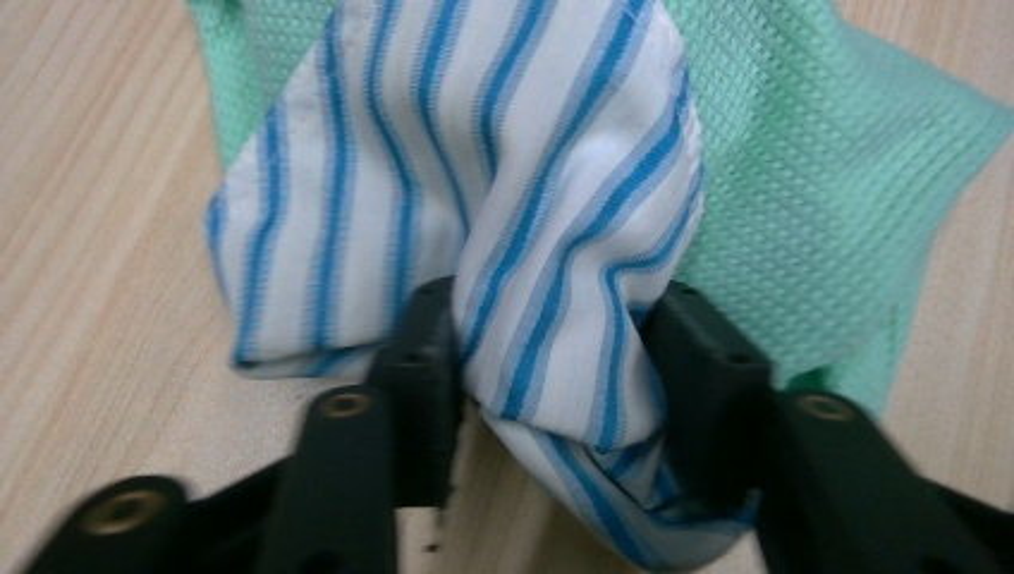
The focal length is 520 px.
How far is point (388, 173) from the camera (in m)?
0.09
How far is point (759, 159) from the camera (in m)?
0.11
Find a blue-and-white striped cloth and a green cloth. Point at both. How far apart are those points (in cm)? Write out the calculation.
Blue-and-white striped cloth: pixel (474, 149), depth: about 8.3 cm
Green cloth: pixel (850, 137), depth: about 10.4 cm
Difference across the image: about 7.6 cm
Depth difference = 10.4 - 8.3 = 2.1 cm
Straight-line distance = sqrt(difference across the image^2 + depth difference^2) = sqrt(7.6^2 + 2.1^2) = 7.9 cm
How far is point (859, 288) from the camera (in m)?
0.09
